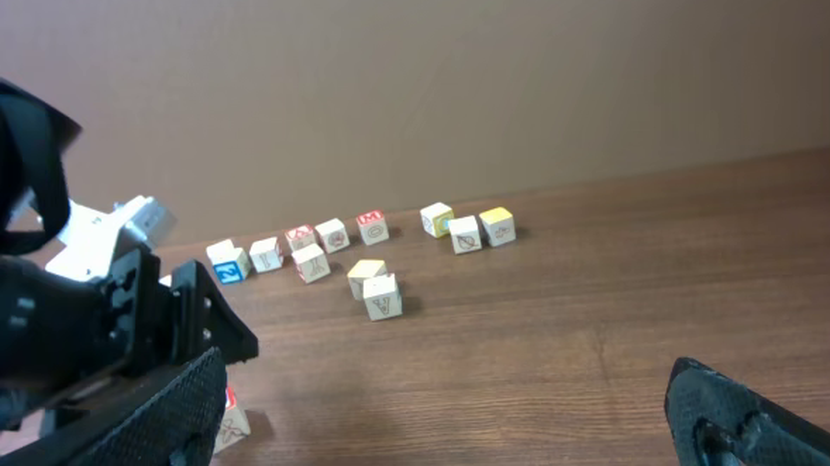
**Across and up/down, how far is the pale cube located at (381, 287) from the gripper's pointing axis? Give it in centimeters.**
Move 6.3 cm left and 17.1 cm down.

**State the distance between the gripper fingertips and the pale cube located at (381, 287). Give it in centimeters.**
33.9 cm from the fingertips.

